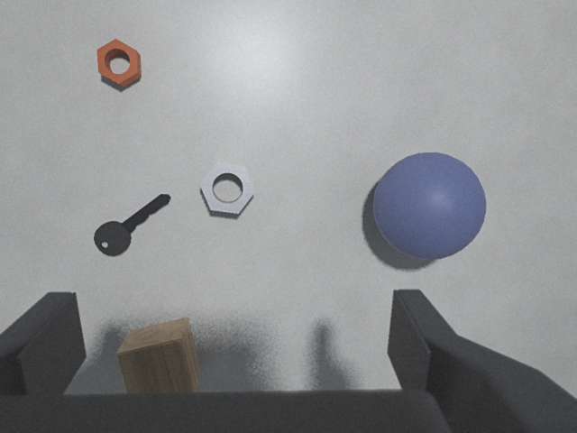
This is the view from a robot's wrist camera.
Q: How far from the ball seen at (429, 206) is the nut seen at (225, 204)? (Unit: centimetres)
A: 10.4cm
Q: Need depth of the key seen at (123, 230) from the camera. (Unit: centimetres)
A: 23.7cm
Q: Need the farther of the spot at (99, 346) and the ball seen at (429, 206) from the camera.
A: the spot at (99, 346)
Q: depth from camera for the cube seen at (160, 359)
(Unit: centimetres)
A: 21.8cm
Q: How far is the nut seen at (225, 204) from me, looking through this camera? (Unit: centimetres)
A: 23.2cm
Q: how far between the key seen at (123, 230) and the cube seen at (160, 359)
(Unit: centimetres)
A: 7.2cm
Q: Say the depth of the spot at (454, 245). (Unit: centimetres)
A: 21.2cm
